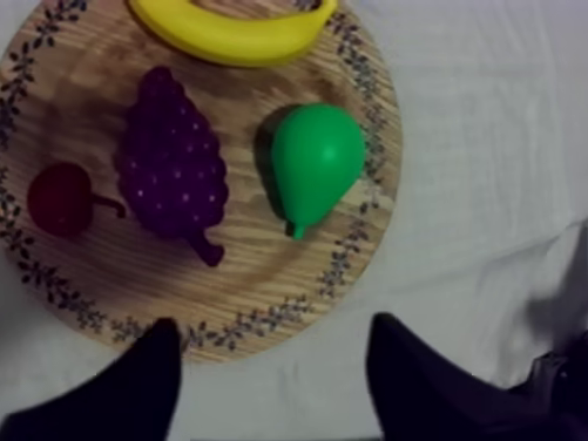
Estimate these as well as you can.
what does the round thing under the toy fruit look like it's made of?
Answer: wood
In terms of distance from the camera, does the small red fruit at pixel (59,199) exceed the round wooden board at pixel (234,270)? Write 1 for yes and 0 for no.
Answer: 0
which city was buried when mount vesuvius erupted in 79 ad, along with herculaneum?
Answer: pompeii was buried along with herculaneum.
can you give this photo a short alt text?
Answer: a toy banana, grapes, a green pear and a small red fruit on a round board with a patterned rim.
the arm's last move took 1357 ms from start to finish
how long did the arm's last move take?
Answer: 1357 ms
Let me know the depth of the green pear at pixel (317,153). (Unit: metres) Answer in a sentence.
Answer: That's 0.289 metres.
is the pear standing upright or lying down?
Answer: the pear is lying down on its side.
